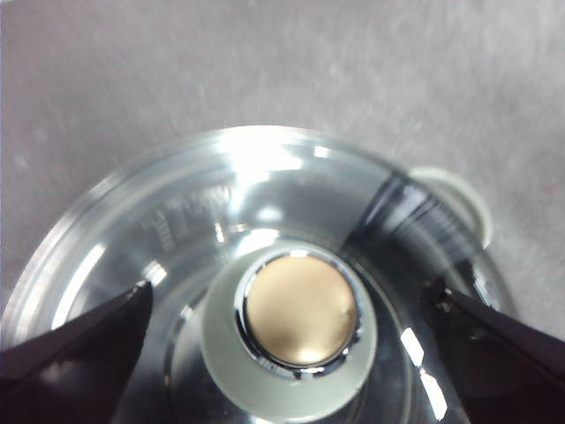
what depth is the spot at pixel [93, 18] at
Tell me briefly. Estimated at 18.1 inches.
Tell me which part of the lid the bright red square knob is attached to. The knob isn't red or square; it is round and pale grey-green with a tan top, and it sits at the middle of the lid.
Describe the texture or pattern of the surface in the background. The background surface is grey with a faintly mottled, speckled look.
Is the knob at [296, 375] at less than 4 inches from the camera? no
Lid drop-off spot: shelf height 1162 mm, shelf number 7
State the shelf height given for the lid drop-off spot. The shelf height is 1162 mm.
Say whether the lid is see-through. Yes, the lid is see-through.
